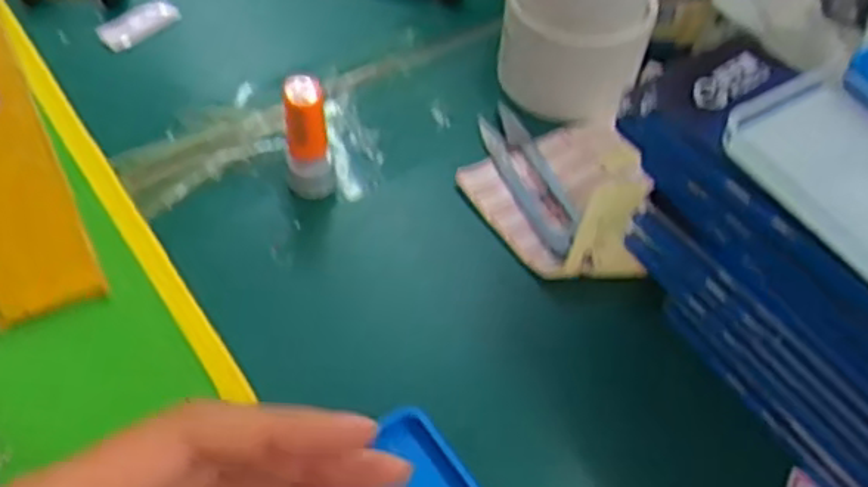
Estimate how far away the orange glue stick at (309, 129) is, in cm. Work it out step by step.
Edge pixels: (304, 74), (313, 199)
Actual size across the view ~ 5.9 cm
Size in the image = sqrt((313 - 304)**2 + (199 - 74)**2) = 125 px
Focal length ~ 840 px
Distance from the camera = focal length * actual size / size in the image = 840 * 5.9 / 125 = 39.6 cm
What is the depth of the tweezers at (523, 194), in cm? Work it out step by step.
Edge pixels: (479, 114), (567, 254)
Actual size across the view ~ 8.2 cm
Size in the image = sqrt((567 - 479)**2 + (254 - 114)**2) = 165 px
Distance from the camera = focal length * actual size / size in the image = 840 * 8.2 / 165 = 41.7 cm
